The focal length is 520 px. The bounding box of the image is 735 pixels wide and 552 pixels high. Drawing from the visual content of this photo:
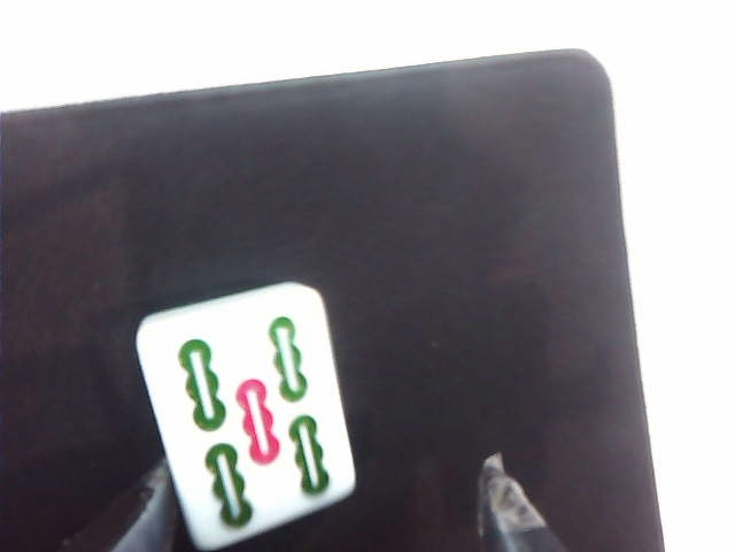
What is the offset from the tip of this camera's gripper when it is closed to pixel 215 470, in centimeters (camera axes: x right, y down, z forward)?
(-2.1, -0.1, 0.4)

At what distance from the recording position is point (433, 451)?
0.142 meters

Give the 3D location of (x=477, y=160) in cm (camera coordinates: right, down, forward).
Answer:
(2.7, -3.1, 14.0)

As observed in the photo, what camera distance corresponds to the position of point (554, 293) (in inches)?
6.04

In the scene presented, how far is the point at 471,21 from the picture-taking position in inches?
5.45

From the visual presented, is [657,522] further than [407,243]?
Yes

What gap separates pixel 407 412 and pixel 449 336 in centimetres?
2.3

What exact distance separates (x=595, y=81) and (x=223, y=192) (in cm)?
11.2

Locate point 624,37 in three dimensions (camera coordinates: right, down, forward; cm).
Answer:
(7.5, -7.2, 15.8)

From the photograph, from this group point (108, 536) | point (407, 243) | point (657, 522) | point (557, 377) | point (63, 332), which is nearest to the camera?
point (108, 536)

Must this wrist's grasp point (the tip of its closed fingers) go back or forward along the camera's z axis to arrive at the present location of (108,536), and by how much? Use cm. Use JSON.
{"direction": "back", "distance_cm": 1.8}

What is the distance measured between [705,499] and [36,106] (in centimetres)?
23.3

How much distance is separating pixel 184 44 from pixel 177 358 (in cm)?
6.8

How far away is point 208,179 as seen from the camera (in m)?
0.115

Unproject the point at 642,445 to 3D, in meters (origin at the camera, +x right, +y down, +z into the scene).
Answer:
(0.086, 0.055, 0.171)

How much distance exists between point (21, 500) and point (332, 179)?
0.312ft

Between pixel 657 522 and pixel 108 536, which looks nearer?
pixel 108 536

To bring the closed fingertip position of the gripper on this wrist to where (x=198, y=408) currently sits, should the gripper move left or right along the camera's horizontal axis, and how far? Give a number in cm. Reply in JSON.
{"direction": "left", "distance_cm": 2.4}

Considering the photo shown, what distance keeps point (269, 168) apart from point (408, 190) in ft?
0.117

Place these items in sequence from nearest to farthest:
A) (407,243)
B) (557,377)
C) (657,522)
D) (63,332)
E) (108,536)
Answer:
(108,536) < (63,332) < (407,243) < (557,377) < (657,522)

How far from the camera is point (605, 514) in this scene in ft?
0.547

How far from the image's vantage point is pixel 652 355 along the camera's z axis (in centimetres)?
17.3

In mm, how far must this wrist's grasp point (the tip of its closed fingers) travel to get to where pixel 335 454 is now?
14

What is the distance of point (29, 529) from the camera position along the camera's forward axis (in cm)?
10.8

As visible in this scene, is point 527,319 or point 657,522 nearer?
point 527,319

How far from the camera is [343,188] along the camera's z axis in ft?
0.417

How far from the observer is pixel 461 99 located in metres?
0.137
